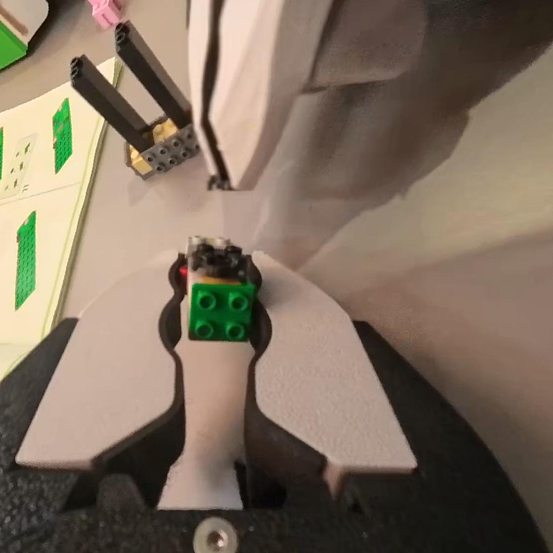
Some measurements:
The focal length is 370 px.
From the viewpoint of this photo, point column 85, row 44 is 28cm away.
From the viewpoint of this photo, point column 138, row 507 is 5cm away.
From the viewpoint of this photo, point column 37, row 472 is 5cm away.
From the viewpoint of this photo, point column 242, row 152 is 11cm away.
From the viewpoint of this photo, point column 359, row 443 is 7cm away.
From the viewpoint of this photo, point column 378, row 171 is 15cm away.
